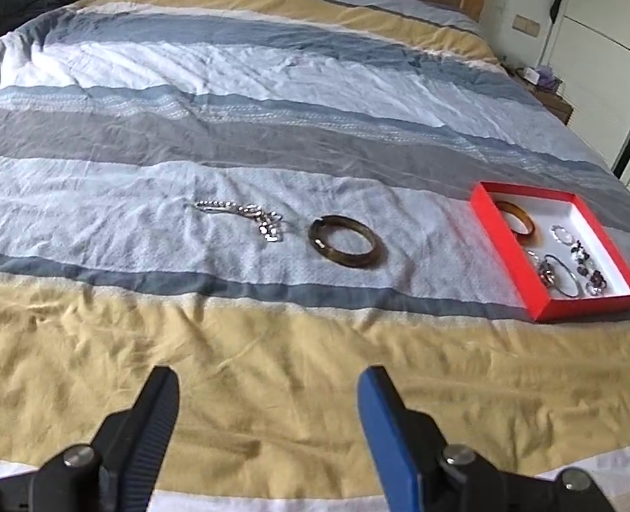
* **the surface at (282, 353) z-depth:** 326 millimeters
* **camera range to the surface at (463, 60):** 1325 millimeters
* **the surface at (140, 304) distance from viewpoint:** 331 millimeters
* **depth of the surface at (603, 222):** 624 millimeters
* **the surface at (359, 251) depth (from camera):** 434 millimeters
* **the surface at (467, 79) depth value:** 1147 millimeters
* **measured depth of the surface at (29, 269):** 324 millimeters
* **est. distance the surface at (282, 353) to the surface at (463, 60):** 1388 millimeters
